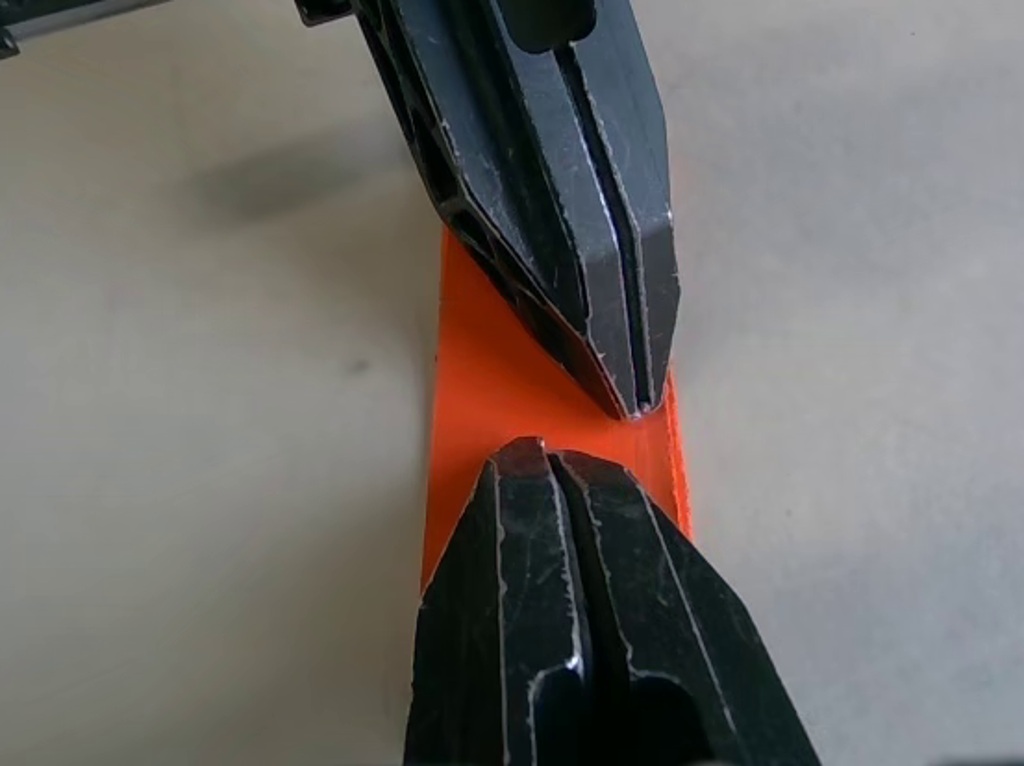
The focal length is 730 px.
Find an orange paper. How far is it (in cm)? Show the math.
Pixel: (502, 389)
Endpoints: (434, 409), (676, 425)
Apparent size = √((676 − 434)² + (425 − 409)²) = 243 px
Actual size ≈ 3.6 cm
Distance = focal length × actual size ÷ apparent size = 730 × 3.6 ÷ 243 = 10.8 cm
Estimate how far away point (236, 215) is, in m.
0.13
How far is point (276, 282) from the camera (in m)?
0.12
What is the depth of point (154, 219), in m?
0.13
